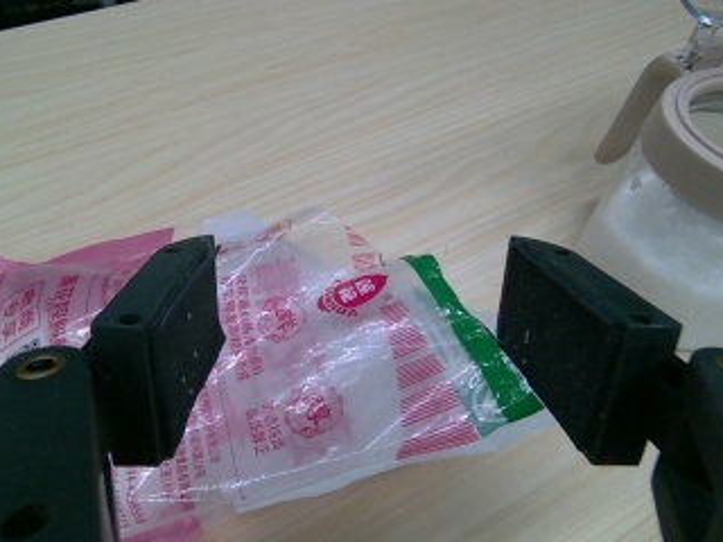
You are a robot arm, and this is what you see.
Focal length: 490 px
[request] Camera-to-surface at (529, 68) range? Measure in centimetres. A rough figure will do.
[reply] about 38 cm
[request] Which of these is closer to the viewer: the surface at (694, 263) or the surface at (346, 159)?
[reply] the surface at (694, 263)
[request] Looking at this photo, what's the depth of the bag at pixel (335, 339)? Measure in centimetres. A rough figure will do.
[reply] about 18 cm
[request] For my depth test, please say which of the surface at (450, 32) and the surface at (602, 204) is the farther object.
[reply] the surface at (450, 32)
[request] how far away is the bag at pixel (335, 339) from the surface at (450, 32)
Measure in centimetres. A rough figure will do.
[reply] about 33 cm
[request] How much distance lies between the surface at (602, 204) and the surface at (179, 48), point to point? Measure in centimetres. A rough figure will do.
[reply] about 33 cm
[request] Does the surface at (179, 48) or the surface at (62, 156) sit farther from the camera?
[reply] the surface at (179, 48)
